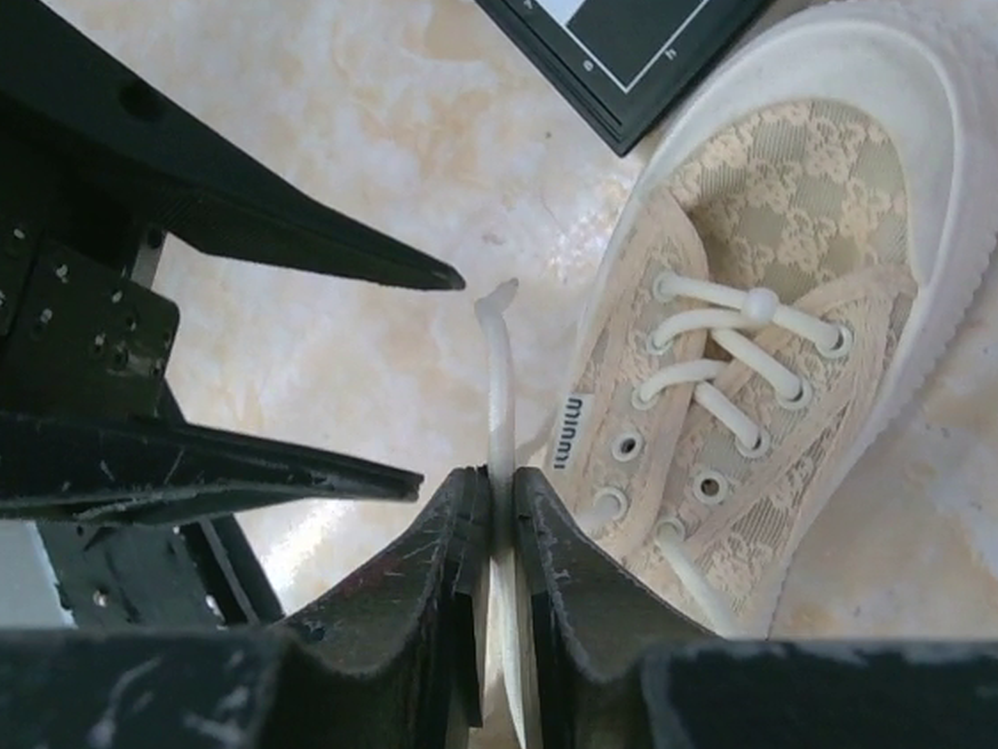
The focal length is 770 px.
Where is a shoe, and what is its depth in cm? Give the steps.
Location: (807, 236)
Edge pixels: (629, 200), (920, 382)
Size in the image = sqrt((920 - 629)^2 + (382 - 200)^2) = 343 px
Real size ≈ 9.2 cm
Depth = focal length * real size / size in the image = 770 * 9.2 / 343 = 20.7 cm
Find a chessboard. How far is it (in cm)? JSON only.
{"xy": [624, 15], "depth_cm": 25.1}
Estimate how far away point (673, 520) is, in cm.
19.9
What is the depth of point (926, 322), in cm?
18.8
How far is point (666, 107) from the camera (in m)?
0.244
